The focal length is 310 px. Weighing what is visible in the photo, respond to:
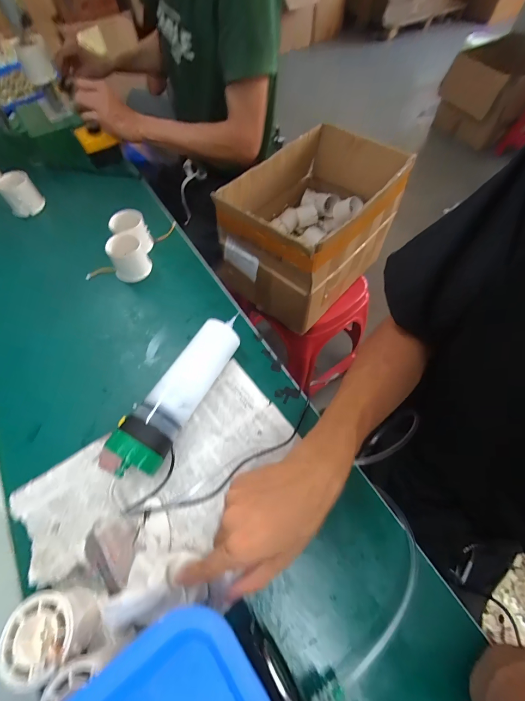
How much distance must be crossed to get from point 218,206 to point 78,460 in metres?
0.50

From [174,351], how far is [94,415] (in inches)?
5.03

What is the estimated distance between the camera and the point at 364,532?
0.33 metres

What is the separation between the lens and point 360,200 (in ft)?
2.63

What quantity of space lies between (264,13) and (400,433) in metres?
0.85

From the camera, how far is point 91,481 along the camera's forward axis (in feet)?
1.12

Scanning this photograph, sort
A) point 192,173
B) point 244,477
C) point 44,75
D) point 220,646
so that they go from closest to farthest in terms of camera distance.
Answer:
1. point 220,646
2. point 244,477
3. point 44,75
4. point 192,173

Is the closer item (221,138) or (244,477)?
(244,477)

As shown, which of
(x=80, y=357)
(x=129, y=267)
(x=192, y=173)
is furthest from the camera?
(x=192, y=173)

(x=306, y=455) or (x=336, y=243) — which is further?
(x=336, y=243)

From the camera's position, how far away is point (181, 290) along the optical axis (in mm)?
494

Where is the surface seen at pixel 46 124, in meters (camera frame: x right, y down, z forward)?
(-0.425, -0.443, 0.604)

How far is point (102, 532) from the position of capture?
0.32 m

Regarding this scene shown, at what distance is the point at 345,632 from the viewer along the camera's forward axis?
0.28 m

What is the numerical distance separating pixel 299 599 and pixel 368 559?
0.262ft

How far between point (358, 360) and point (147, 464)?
25.1cm

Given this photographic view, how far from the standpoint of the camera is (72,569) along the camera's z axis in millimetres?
301

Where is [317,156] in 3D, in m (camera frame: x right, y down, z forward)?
(0.145, -0.514, 0.814)

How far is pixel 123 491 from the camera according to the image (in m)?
0.34

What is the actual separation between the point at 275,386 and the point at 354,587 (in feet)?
0.74

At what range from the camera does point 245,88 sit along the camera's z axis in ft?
1.88

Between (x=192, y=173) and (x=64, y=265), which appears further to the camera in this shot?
(x=192, y=173)

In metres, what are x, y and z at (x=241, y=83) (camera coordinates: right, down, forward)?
(-0.039, -0.491, 0.566)
